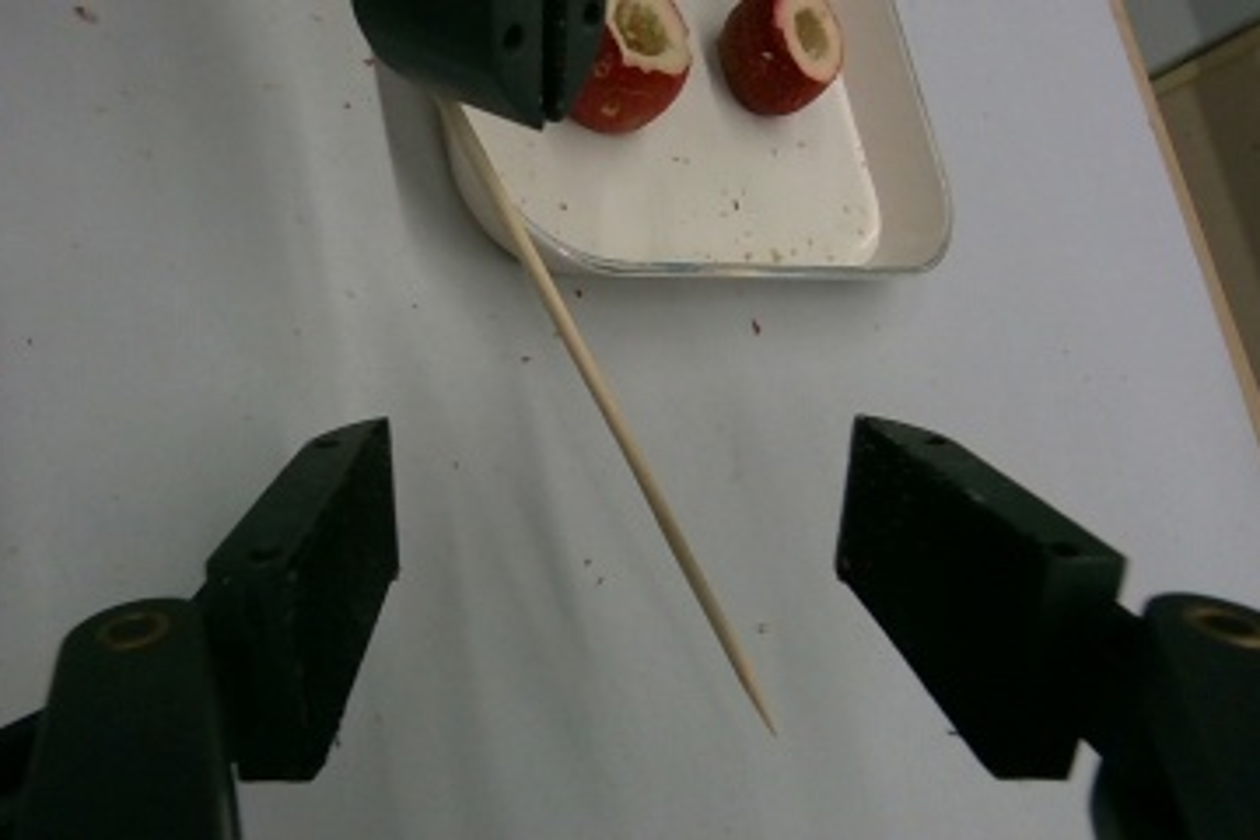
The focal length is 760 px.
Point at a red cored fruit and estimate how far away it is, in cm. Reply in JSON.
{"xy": [785, 61], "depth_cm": 18.1}
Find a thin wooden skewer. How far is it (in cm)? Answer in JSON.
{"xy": [495, 187], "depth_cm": 13.1}
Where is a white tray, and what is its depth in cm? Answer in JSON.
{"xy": [729, 194], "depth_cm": 18.7}
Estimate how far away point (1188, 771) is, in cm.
4.8
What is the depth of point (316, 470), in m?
0.080
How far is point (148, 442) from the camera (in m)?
0.113
